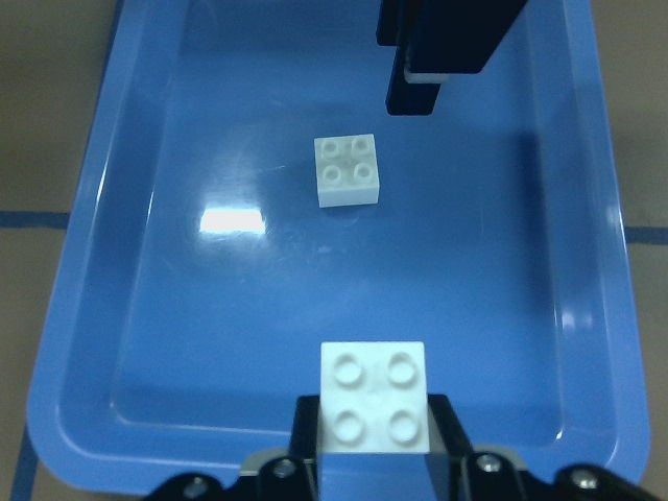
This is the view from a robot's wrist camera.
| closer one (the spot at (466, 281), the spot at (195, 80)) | spot at (466, 281) |
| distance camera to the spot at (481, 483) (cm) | 10.5 |
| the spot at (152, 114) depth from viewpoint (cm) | 27.8 |
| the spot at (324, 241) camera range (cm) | 25.9 |
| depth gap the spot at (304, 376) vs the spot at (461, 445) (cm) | 11.3 |
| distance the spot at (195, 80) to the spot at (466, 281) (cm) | 19.8 |
